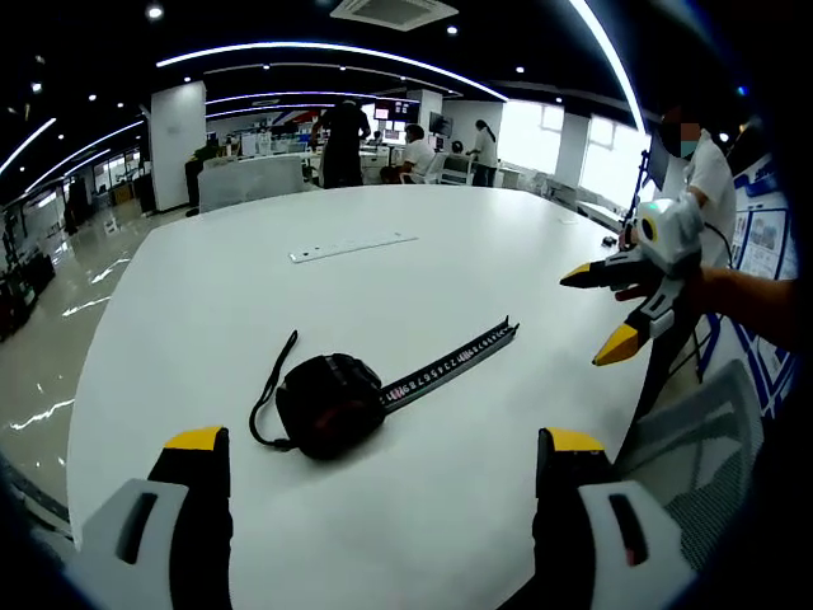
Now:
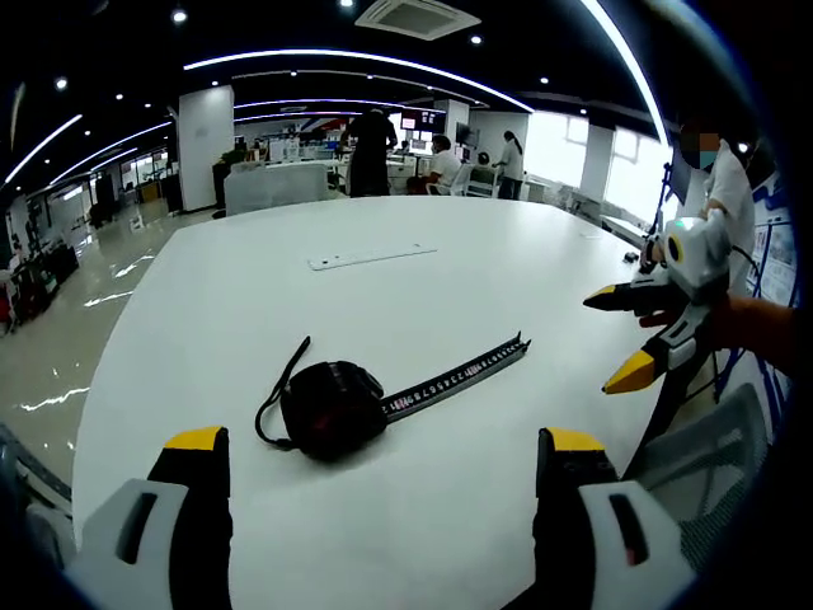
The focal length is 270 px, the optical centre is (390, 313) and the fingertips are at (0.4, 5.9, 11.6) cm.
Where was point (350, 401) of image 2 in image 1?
[352, 395]
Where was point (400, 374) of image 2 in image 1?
[394, 363]
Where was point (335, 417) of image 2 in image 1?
[337, 413]
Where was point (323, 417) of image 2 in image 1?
[324, 414]
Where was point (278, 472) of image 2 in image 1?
[277, 472]
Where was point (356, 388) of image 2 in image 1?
[356, 381]
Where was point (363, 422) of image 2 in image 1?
[365, 417]
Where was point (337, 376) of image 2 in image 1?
[335, 370]
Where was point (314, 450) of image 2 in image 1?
[314, 449]
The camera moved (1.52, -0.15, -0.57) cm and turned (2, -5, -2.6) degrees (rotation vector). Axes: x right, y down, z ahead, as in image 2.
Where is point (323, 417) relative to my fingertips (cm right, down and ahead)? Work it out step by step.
In image 1: (324, 414)
Lens distortion: small
With the camera's turn undone = (324, 414) rotated by (-2, 5, 2.6) degrees = (343, 420)
Shift in x = 343 − 323 = 20 px
Pixels from centre = 343 − 390 = -47 px
Depth = (focal length × move right − pixels from centre × move ahead) / shift = (270 × 1.52 − (-47) × (-0.57)) / 20 = (410.4 − 26.79) / 20 = 383.61 / 20 = 19.2 cm
Right of the camera ≈ -5.2 cm
Down from the camera ≈ 7.9 cm
From the fingertips = (right, down, depth) − fingertips = (-5.2, 7.9, 19.2) − (0.4, 5.9, 11.6) = (-5.6, 2.0, 7.6) cm
Between the fingers? no
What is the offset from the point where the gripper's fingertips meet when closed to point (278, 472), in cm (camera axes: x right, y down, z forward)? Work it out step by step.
In image 1: (277, 472)
Lens distortion: significant, but it mostly cancels in the depth
With the camera's turn undone = (277, 472) rotated by (-2, 5, 2.6) degrees = (295, 475)
Shift in x = 295 − 278 = 17 px
Pixels from centre = 295 − 390 = -95 px
Depth = (focal length × move right − pixels from centre × move ahead) / shift = (270 × 1.52 − (-95) × (-0.57)) / 17 = (410.4 − 54.15) / 17 = 356.25 / 17 = 21.0 cm
Right of the camera ≈ -10.7 cm
Down from the camera ≈ 15.2 cm
From the fingertips = (right, down, depth) − fingertips = (-10.7, 15.2, 21.0) − (0.4, 5.9, 11.6) = (-11.1, 9.3, 9.4) cm
Between the fingers? no
